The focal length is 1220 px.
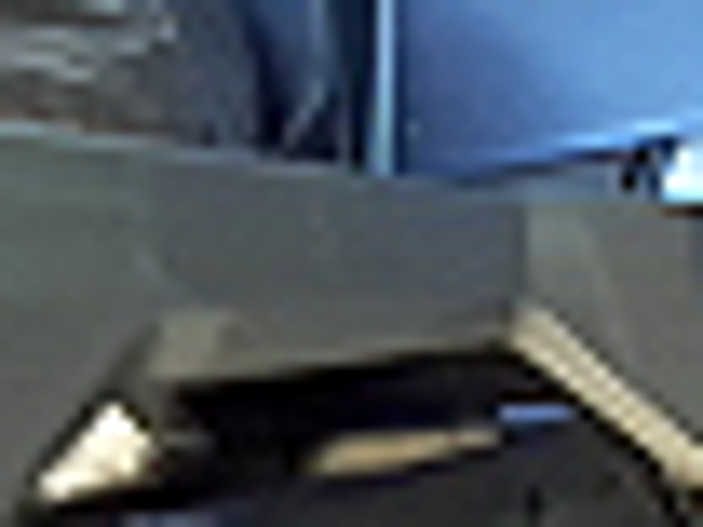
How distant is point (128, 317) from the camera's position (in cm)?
16.5

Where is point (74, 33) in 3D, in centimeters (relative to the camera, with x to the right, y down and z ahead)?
(-6.9, -5.9, 33.6)

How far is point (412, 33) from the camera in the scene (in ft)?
1.575

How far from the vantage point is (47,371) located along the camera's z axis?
0.154 metres

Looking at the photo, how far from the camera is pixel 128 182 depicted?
169mm

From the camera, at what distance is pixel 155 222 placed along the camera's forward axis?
0.172 m

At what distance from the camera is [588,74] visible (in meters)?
0.418

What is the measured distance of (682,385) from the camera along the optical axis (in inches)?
11.86

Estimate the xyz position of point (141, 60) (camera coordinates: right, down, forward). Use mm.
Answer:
(-55, -55, 355)

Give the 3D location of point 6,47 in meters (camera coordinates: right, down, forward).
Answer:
(-0.082, -0.053, 0.323)

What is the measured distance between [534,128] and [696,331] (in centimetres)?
13.7

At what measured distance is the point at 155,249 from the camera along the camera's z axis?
6.74 inches

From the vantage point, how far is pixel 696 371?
1.012 ft
